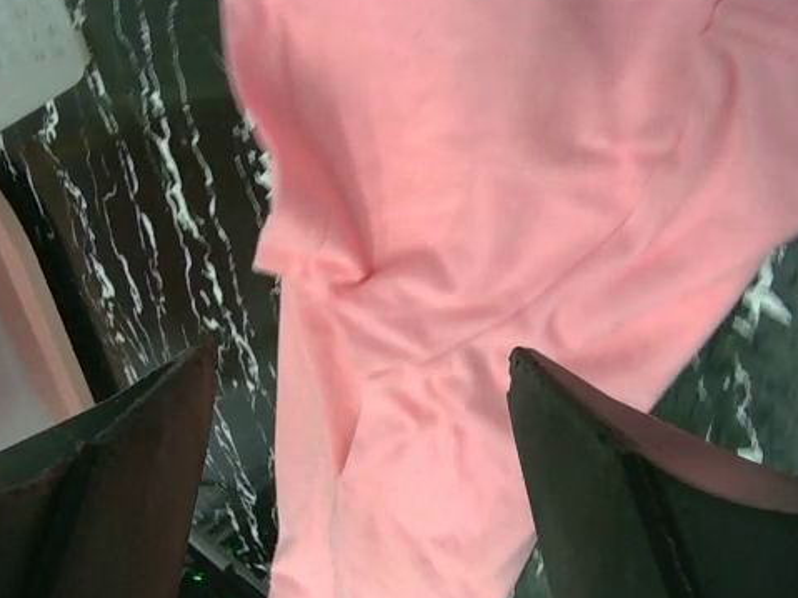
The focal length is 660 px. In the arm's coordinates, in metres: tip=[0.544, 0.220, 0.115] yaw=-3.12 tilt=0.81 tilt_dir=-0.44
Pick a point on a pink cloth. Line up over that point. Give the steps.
Pink cloth: at (527, 152)
Spot straight below the gripper: (570, 215)
Error right in the image ≈ -0.017 m
Error up in the image ≈ 0.018 m
Image right, in the arm's axes = (cos(yaw), sin(yaw)) = (cos(-3.12), sin(-3.12)) = (-1.000, -0.022)
Image up, in the arm's axes = (-sin(yaw), cos(yaw)) = (0.022, -1.000)
Move = error right * image right + error up * image up = -0.017 * (-1.000, -0.022) + 0.018 * (0.022, -1.000) = (0.017, -0.018) m
Goal = tip + move = (0.544, 0.220) + (0.017, -0.018) = (0.561, 0.202) m
Distance to move = sqrt(0.017^2 + (-0.018)^2) = 0.025 m
Lined up before moving (within 0.02 m)? 0.025 >= 0.02, so no
